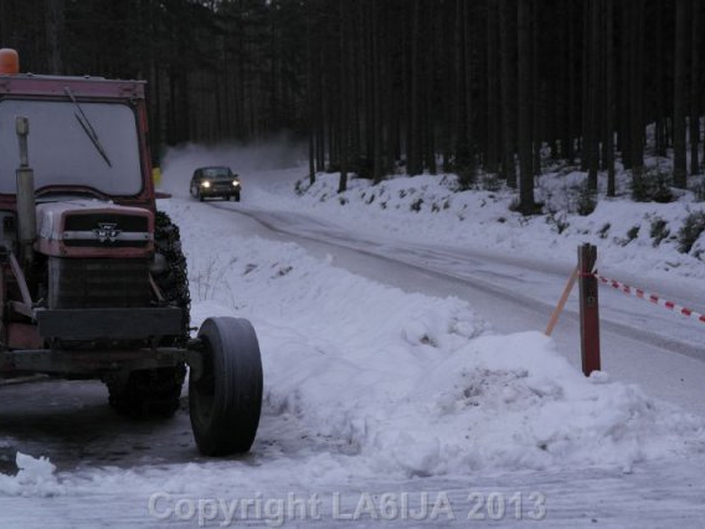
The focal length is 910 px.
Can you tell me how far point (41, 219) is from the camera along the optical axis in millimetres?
7174

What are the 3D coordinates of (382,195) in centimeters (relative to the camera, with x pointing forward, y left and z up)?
(3429, -115, 260)

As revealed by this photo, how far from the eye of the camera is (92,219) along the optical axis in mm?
6773

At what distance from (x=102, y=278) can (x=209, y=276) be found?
10.6 metres

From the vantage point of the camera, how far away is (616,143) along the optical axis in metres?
47.2

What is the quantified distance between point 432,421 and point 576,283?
28.6 ft

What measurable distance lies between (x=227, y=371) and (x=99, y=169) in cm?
236

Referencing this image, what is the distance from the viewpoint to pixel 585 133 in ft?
110

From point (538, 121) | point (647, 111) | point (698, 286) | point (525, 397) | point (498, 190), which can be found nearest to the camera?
point (525, 397)

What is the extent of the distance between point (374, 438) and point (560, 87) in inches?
1572

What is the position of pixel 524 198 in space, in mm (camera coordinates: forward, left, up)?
(24785, -4692, 1813)

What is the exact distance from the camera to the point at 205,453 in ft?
23.0

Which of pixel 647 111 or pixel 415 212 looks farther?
pixel 647 111

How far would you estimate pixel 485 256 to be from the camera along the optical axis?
762 inches

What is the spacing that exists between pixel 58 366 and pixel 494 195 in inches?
845

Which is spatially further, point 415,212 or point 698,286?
point 415,212

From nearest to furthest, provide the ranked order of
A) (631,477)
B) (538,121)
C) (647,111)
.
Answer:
(631,477) < (538,121) < (647,111)

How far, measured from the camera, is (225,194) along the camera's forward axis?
1767 inches

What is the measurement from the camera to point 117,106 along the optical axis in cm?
805

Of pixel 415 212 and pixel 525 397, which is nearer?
pixel 525 397

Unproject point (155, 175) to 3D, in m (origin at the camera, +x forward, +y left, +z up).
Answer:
(10.38, 2.25, 1.02)

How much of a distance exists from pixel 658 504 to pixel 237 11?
78.7m

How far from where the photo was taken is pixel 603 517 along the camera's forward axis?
16.7 feet
